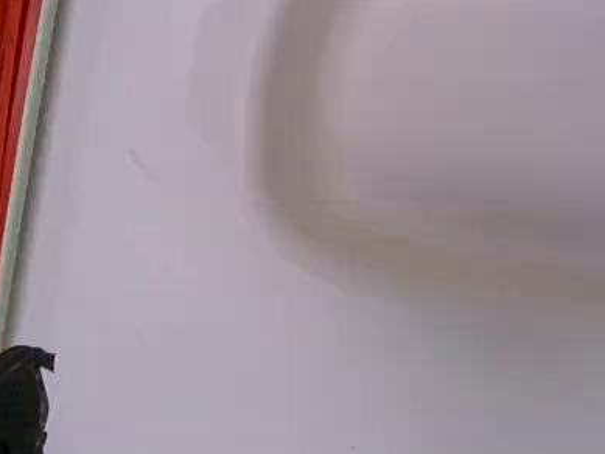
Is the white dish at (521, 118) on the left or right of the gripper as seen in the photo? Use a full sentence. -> To reach the white dish at (521, 118), the hand has to go right.
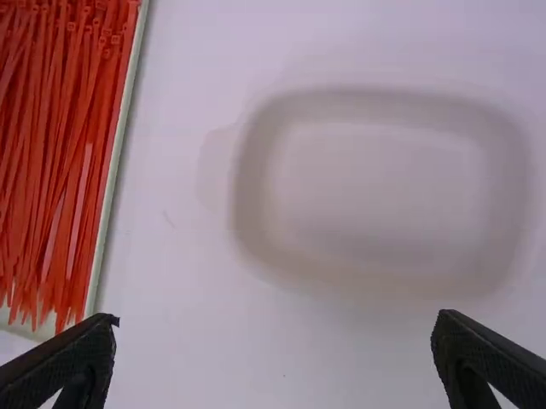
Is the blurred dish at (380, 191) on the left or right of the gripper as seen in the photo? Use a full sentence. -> To reach the blurred dish at (380, 191), the hand has to go right.
